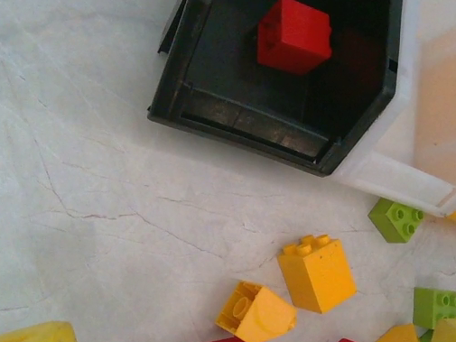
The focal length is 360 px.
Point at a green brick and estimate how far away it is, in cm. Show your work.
Position in the image: (396, 221)
Edge pixels: (368, 214), (416, 230)
Apparent size = sqrt((416 - 368)^2 + (230 - 214)^2) = 51 px
True size: about 3.8 cm
Depth = focal length * true size / apparent size = 360 * 3.8 / 51 = 26.8 cm
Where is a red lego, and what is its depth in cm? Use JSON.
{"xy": [294, 32], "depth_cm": 22.5}
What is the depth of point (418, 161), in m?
0.308
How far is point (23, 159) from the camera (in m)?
0.180
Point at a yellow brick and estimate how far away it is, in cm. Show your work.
Position in the image: (314, 266)
Edge pixels: (287, 284), (346, 263)
Apparent size = sqrt((346 - 287)^2 + (284 - 263)^2) = 63 px
True size: about 4.2 cm
Depth = focal length * true size / apparent size = 360 * 4.2 / 63 = 24.0 cm
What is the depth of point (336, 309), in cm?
26.4
